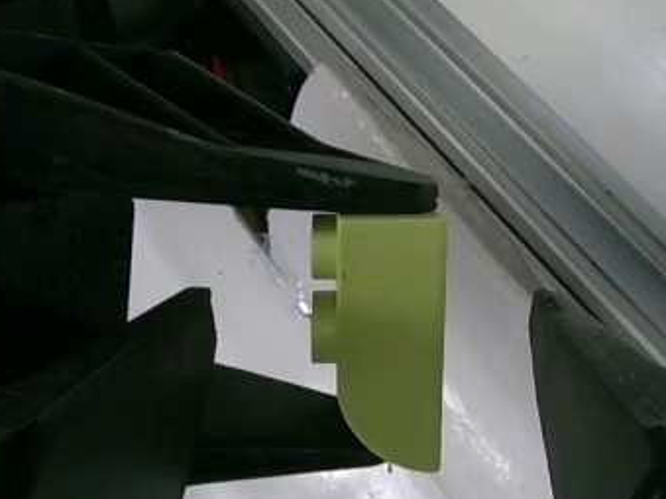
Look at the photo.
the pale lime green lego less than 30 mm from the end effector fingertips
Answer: yes
